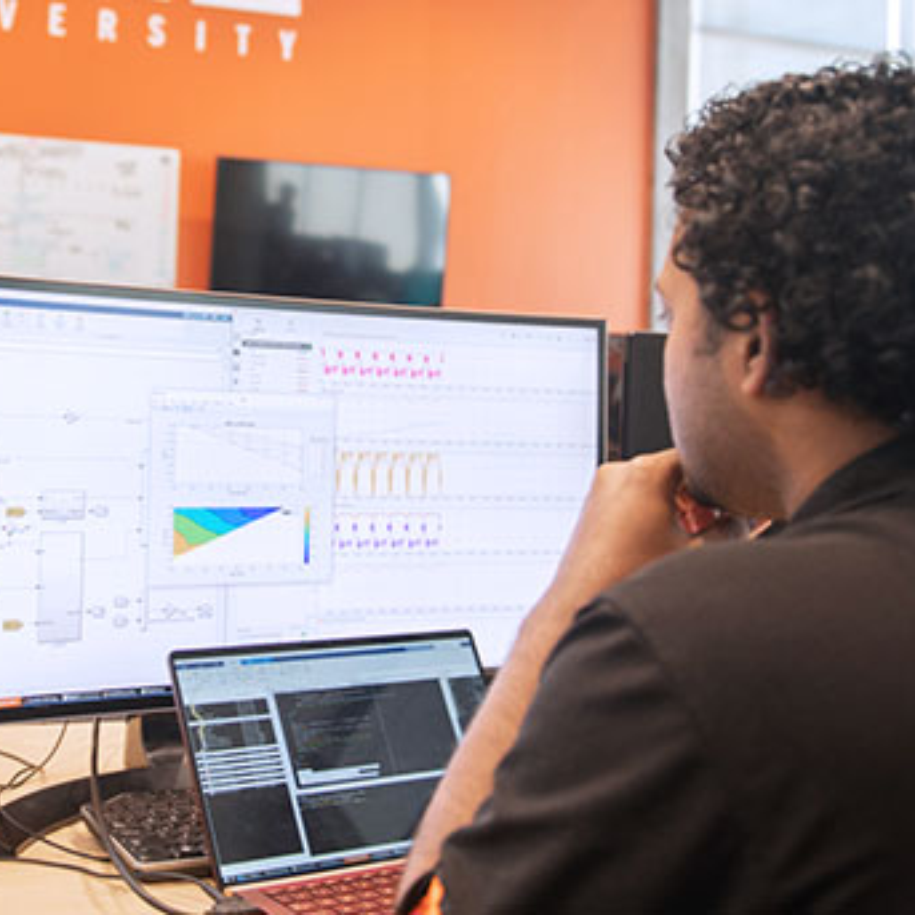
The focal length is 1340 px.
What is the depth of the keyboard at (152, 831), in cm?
111.2
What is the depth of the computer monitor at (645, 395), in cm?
144.7
